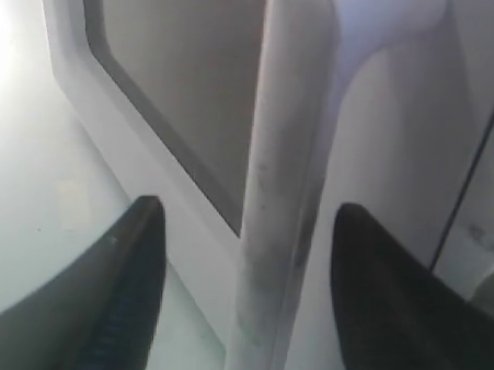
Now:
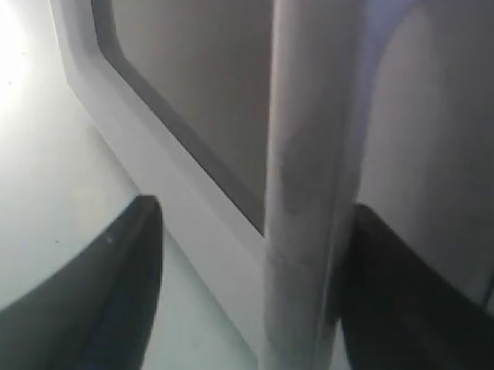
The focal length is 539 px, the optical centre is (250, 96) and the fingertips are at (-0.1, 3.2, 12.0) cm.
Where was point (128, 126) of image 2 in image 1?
[113, 123]
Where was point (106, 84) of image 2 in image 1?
[93, 81]
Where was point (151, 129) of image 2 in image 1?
[135, 128]
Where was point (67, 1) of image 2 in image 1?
out of view
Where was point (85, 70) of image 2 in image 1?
[73, 66]
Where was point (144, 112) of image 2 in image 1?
[128, 110]
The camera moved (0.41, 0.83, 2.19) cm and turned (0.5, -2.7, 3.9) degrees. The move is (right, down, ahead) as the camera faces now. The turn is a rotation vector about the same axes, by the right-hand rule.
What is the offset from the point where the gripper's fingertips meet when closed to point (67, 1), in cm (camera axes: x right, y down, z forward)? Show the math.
Same point in image 1: out of view, so can't triangulate
Depth by eye ≈ 32.4 cm
Right of the camera = (x - centre x) * depth / focal length = (67 - 250) * 32.4 / 539 = -11.0 cm
Down from the camera = (y - centre y) * depth / focal length = (1 - 96) * 32.4 / 539 = -5.7 cm
From the fingertips = (right, down, depth) - fingertips = (-11.0, -5.7, 32.4) - (-0.1, 3.2, 12.0) = (-10.9, -8.9, 20.4) cm
Between the fingers? no
